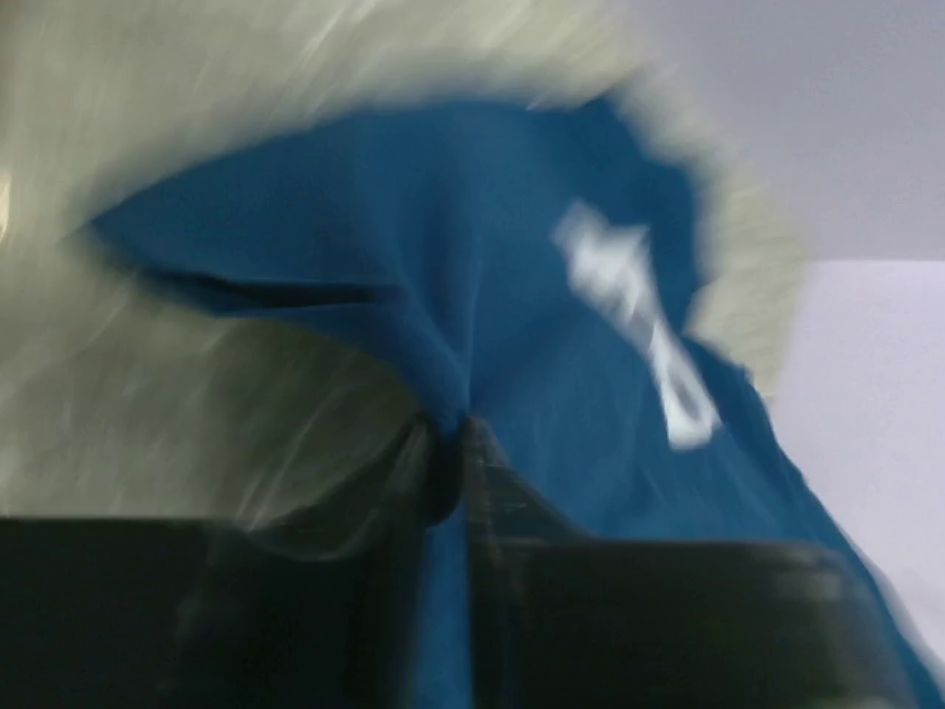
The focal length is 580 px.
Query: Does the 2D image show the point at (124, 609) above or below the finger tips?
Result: below
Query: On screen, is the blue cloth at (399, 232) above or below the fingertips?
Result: above
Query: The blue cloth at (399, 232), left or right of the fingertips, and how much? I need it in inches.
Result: 1.2 inches to the left
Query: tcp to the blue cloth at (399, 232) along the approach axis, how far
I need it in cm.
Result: ~14.2 centimeters
